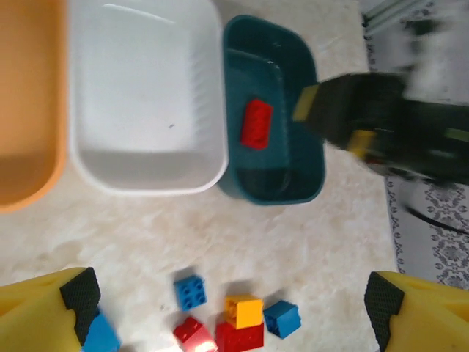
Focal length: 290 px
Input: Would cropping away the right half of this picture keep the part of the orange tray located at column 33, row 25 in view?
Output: yes
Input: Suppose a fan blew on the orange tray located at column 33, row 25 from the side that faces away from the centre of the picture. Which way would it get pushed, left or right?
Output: right
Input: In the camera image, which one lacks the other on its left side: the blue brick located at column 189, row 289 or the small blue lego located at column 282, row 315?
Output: the blue brick
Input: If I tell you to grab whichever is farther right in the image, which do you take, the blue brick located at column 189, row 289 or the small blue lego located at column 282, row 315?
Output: the small blue lego
